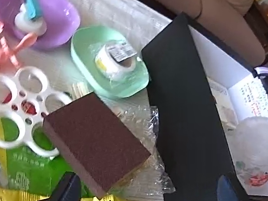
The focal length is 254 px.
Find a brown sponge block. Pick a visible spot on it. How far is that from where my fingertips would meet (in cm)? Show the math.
Where the fingertips would meet: pixel (148, 176), depth ≈ 13.1 cm
Brown sponge block: pixel (96, 148), depth ≈ 23.6 cm
Ahead = object depth − fingertip depth = 23.6 − 13.1 = 10.5 cm
Right of the fingertips ≈ -5.0 cm
Down from the fingertips ≈ 0.1 cm
Total distance = √(ahead² + right² + down²) = √(10.5² + (-5.0)² + 0.1²) = 11.6 cm
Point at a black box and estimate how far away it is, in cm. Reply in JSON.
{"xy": [188, 125], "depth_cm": 33.4}
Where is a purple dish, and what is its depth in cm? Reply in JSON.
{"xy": [58, 15], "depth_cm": 35.9}
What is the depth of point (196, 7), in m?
1.111
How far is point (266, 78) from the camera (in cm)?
62.0
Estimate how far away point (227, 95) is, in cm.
60.9
